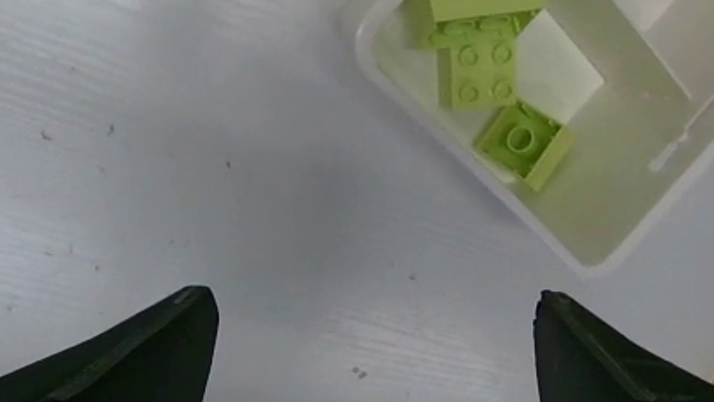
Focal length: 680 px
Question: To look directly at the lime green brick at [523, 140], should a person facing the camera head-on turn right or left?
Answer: Left

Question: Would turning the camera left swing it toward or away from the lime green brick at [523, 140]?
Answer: Away from

